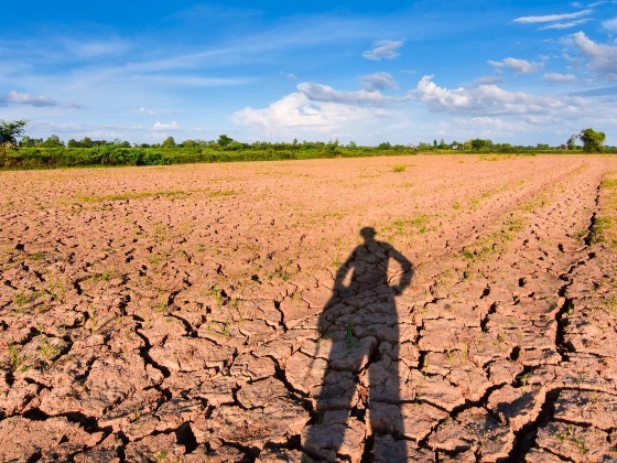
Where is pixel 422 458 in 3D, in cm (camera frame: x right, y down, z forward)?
(68, 134, 235)

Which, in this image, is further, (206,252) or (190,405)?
(206,252)

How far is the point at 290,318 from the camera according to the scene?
4301 millimetres

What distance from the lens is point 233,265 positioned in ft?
19.8

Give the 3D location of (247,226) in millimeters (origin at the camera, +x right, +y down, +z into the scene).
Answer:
(-1270, -105, 8594)

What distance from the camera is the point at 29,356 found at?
355 cm

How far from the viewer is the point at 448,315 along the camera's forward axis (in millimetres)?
4083

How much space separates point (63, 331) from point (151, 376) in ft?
4.32

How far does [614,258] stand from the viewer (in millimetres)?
5613

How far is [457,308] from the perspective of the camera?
14.0 ft

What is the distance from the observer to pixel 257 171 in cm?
2508

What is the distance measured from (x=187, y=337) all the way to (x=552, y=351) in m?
3.26

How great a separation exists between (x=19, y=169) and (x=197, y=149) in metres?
18.8

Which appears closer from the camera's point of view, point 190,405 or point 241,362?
point 190,405

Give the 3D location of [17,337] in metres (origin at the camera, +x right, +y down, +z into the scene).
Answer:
(-2.65, 0.97, 3.86)

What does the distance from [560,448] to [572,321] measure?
1879mm

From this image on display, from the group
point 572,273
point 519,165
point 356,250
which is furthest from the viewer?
point 519,165

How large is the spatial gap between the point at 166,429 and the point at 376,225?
21.0 ft

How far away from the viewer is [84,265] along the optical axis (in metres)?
6.04

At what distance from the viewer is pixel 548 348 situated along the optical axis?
338 cm

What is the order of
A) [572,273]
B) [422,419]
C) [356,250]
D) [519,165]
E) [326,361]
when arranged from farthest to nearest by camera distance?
[519,165]
[356,250]
[572,273]
[326,361]
[422,419]

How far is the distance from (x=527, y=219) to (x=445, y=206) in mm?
2434

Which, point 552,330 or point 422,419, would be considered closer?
point 422,419
